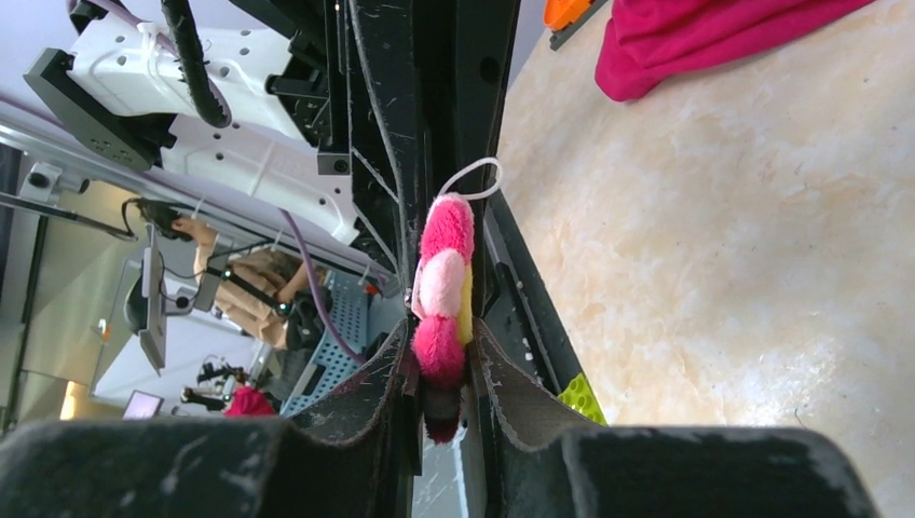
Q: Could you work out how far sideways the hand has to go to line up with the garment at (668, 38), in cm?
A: right 16.0 cm
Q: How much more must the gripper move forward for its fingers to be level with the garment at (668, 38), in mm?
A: 265 mm
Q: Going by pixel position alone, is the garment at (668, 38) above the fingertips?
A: yes
